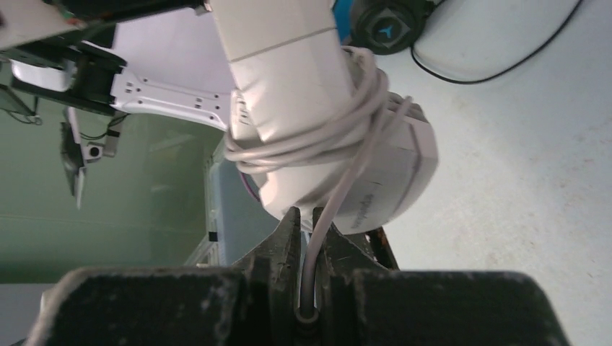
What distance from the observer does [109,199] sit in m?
1.395

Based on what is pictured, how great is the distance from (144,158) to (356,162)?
4.665 ft

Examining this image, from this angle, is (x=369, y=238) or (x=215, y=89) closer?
(x=369, y=238)

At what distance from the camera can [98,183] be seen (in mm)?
1319

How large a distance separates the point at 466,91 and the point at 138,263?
6.275ft

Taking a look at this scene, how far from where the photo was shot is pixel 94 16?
14.0 cm

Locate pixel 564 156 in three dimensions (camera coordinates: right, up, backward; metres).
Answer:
(0.226, 0.015, -0.271)

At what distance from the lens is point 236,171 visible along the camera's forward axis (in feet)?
2.906

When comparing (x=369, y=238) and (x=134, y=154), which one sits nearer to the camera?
(x=369, y=238)

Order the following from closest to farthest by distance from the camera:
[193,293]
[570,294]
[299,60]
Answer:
[193,293] → [299,60] → [570,294]

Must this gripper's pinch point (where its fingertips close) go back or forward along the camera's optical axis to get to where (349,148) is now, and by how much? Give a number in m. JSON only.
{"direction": "back", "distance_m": 0.037}

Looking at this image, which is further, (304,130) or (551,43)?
(551,43)

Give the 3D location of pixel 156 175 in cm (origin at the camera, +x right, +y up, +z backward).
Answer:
(-69.5, -0.9, -141.1)

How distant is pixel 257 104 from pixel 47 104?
0.941 meters

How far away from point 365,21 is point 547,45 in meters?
0.199

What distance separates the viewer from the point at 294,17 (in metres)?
0.100

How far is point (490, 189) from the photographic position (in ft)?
1.038

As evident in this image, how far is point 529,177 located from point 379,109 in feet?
0.845

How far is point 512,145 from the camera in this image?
0.307 meters

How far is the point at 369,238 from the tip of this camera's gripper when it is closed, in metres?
0.308

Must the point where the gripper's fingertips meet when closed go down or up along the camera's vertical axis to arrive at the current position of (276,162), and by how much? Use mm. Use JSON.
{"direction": "up", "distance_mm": 22}

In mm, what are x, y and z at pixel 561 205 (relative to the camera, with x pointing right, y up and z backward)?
(219, -27, -266)

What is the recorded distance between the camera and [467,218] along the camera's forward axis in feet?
1.082

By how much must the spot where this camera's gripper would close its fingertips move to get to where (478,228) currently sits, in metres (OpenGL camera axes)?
(0.176, -0.039, -0.169)

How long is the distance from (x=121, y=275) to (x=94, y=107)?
534mm

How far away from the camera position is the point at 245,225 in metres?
0.774

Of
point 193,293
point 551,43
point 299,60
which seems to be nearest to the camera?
point 193,293
